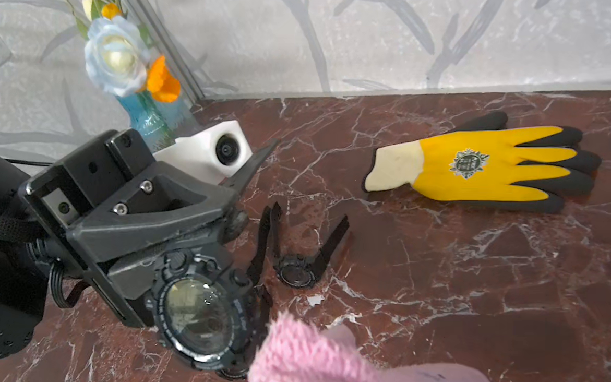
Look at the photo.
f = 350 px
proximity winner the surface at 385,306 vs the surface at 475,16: The surface at 385,306
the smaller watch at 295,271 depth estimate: 0.429 meters
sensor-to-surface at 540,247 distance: 0.392 meters
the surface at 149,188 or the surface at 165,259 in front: The surface at 165,259
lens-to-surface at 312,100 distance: 0.712 meters
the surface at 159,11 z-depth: 0.801 meters
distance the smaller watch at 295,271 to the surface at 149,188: 0.266 meters
